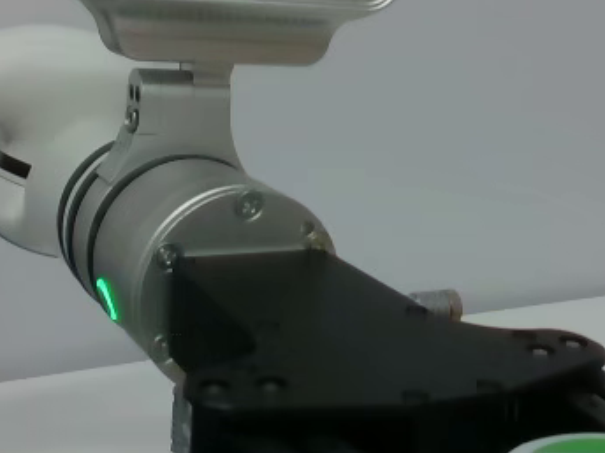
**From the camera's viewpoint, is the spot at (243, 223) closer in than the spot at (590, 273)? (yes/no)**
Yes.

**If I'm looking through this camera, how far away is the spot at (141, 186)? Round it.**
Roughly 11 inches from the viewpoint.

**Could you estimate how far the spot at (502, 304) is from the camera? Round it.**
Maybe 31 inches.

